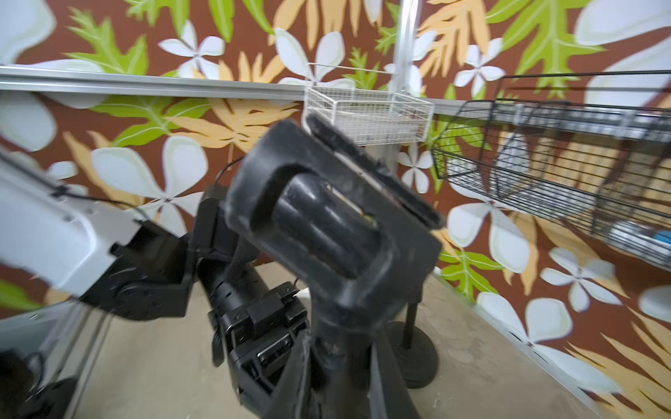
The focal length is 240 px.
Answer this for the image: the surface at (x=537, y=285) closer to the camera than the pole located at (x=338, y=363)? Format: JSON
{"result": false}
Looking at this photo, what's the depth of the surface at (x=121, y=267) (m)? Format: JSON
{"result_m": 0.201}
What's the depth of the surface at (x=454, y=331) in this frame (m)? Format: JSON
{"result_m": 0.477}
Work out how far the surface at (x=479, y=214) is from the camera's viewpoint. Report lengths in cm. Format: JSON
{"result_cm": 53.2}
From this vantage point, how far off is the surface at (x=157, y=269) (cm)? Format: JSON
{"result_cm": 21.6}
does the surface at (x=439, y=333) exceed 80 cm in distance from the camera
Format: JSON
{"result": false}
